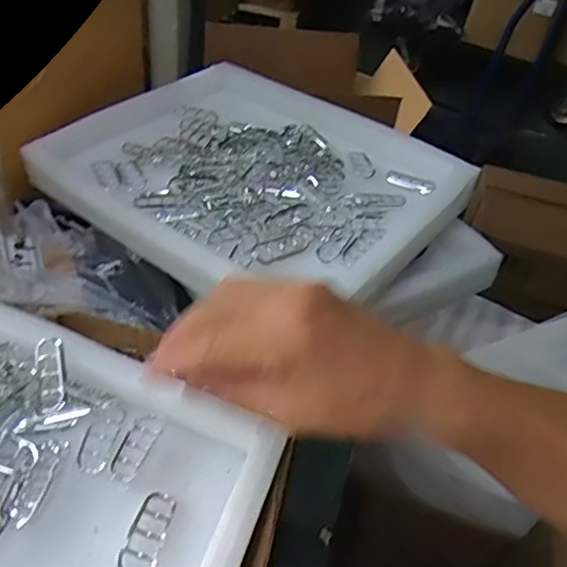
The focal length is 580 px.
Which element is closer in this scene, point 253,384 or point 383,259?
point 253,384

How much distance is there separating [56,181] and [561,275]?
1337mm

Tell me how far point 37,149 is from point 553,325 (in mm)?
831

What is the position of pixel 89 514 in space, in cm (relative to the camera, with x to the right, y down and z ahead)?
(-11.7, 13.9, 34.6)

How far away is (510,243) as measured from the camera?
4.868ft

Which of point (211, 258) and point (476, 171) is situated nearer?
point (211, 258)

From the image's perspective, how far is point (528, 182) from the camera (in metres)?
1.656

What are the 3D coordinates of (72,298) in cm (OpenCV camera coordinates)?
(-17.3, 1.2, 47.1)

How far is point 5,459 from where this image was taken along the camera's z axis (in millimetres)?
351

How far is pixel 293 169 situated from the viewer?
561 mm

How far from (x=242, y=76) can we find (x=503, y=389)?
0.501 metres

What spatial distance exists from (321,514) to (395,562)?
561 mm

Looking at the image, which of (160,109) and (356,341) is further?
(160,109)

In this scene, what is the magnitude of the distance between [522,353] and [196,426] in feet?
2.146

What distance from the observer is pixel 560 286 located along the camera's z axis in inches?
59.58

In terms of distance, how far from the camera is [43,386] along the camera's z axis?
386mm

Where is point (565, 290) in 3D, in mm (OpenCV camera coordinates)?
(739, 18, 1508)

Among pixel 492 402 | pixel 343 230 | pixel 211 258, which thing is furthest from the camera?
pixel 343 230

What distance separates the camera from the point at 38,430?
37.1 centimetres

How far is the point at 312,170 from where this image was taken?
56.7cm

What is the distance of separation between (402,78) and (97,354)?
1044 mm

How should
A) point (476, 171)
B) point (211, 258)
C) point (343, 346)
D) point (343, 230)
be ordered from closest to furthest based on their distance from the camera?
point (343, 346) → point (211, 258) → point (343, 230) → point (476, 171)

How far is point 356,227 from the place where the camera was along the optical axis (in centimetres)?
52.5
